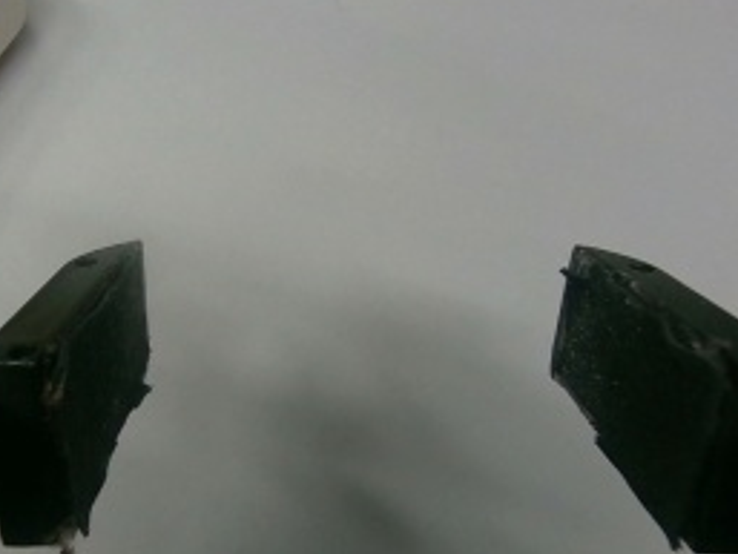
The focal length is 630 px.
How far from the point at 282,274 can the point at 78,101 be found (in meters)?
0.087

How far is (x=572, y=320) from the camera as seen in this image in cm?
10.0

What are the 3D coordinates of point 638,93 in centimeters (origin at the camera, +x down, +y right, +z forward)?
(-6.4, 9.2, 22.6)

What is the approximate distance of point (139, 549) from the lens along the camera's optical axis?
12.8 centimetres

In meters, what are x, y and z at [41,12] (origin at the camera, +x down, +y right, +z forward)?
(-0.091, -0.112, 0.199)

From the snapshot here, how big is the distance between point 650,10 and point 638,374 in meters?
0.216

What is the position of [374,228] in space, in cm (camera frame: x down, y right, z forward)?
(-1.4, 0.1, 17.9)

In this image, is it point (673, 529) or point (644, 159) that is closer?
point (673, 529)

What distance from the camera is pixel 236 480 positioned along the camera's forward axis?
138mm

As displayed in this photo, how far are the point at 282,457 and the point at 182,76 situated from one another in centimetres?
12.6

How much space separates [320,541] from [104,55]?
0.161m

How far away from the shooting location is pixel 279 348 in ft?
0.511

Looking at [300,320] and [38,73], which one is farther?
[38,73]

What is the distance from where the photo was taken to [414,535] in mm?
140

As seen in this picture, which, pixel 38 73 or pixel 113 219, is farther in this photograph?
pixel 38 73

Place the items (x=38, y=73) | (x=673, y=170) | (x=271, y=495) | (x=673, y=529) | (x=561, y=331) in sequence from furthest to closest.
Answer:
1. (x=673, y=170)
2. (x=38, y=73)
3. (x=271, y=495)
4. (x=561, y=331)
5. (x=673, y=529)

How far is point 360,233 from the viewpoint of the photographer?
17.7cm

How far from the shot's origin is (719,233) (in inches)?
7.85

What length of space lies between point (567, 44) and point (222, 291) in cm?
15.9

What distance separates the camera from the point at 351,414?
0.496ft

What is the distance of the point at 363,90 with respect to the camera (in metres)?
0.205

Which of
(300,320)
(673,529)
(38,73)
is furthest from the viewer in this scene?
(38,73)

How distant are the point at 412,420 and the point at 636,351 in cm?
7.5
